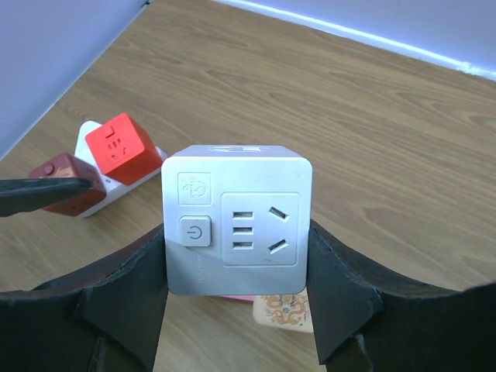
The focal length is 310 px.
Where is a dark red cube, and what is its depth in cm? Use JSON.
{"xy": [64, 166], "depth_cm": 35.6}
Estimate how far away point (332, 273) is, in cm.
9.3
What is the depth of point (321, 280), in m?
0.11
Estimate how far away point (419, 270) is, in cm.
31.6
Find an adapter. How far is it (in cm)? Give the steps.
Location: (238, 201)
Edges: (164, 220), (309, 220)
Size in pixels = 309 − 164 = 145 px
Physical size ≈ 5.7 cm
Depth = focal length × physical size ÷ size in pixels = 310 × 5.7 ÷ 145 = 12.2 cm
